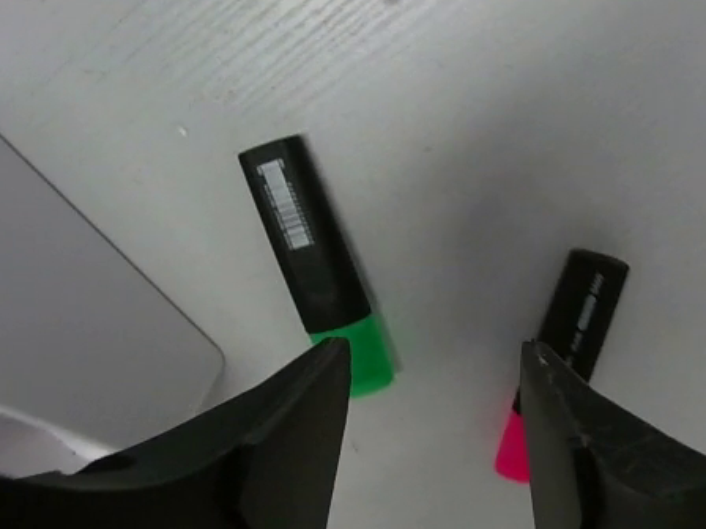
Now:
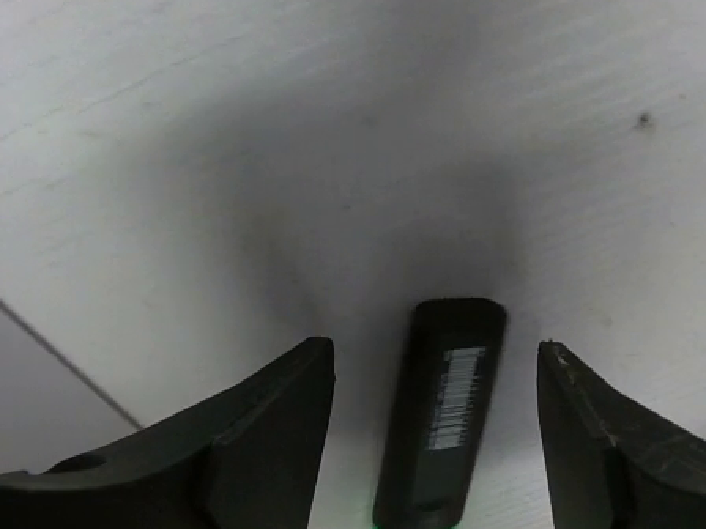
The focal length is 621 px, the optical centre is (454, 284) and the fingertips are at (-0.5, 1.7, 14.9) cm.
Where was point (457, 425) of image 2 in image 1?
[300, 225]
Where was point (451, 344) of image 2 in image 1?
[258, 162]
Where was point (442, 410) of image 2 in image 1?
[280, 214]
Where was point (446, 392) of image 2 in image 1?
[275, 199]
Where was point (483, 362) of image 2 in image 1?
[287, 171]
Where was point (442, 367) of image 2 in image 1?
[261, 181]
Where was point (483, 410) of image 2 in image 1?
[323, 211]
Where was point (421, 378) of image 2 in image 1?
[258, 196]
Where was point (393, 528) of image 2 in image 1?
[314, 325]
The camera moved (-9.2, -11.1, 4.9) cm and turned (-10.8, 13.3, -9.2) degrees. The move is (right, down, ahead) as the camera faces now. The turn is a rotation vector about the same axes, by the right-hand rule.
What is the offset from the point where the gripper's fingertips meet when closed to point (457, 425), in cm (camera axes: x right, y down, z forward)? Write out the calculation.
Match in image 1: (300, 225)
Lens distortion: small
With the camera's turn undone = (300, 225) rotated by (10.8, -13.3, 9.2) degrees = (148, 52)
Parallax in y = 52 - 425 = -373 px
Pixels from centre = 52 - 284 = -232 px
Depth = (focal length * move down - pixels from centre * move ahead) / parallax = (621 * (-11.1) - (-232) * 4.9) / (-373) = (-6893.1 - (-1136.8)) / (-373) = -5756.3 / (-373) = 15.4 cm
Right of the camera = (x - centre x) * depth / focal length = (457 - 454) * 15.4 / 621 = 0.1 cm
Down from the camera = (y - centre y) * depth / focal length = (425 - 284) * 15.4 / 621 = 3.5 cm
From the fingertips = (right, down, depth) - fingertips = (0.1, 3.5, 15.4) - (-0.5, 1.7, 14.9) = (0.6, 1.8, 0.5) cm
If I closed now, would that point be between the fingertips? maybe
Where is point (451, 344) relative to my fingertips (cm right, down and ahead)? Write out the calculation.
Match in image 1: (258, 162)
Lens distortion: small
With the camera's turn undone = (258, 162) rotated by (10.8, -13.3, 9.2) degrees = (101, -36)
Parallax in y = -36 - 344 = -380 px
Pixels from centre = -36 - 284 = -320 px
Depth = (focal length * move down - pixels from centre * move ahead) / parallax = (621 * (-11.1) - (-320) * 4.9) / (-380) = (-6893.1 - (-1568)) / (-380) = -5325.1 / (-380) = 14.0 cm
Right of the camera = (x - centre x) * depth / focal length = (451 - 454) * 14.0 / 621 = -0.1 cm
Down from the camera = (y - centre y) * depth / focal length = (344 - 284) * 14.0 / 621 = 1.4 cm
From the fingertips = (right, down, depth) - fingertips = (-0.1, 1.4, 14.0) - (-0.5, 1.7, 14.9) = (0.4, -0.3, -0.9) cm
If I closed now, would that point be between the fingertips? yes
